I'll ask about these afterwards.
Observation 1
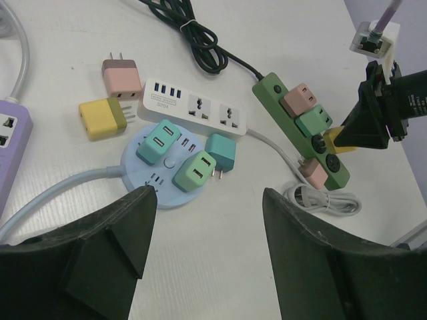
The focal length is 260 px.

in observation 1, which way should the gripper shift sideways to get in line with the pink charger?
Left
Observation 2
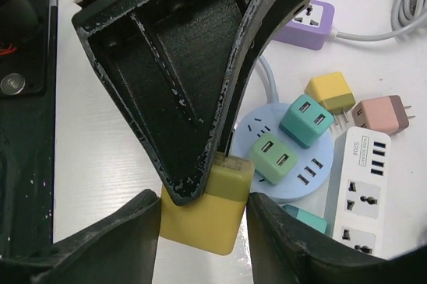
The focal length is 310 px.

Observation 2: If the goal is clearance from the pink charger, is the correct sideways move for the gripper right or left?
Left
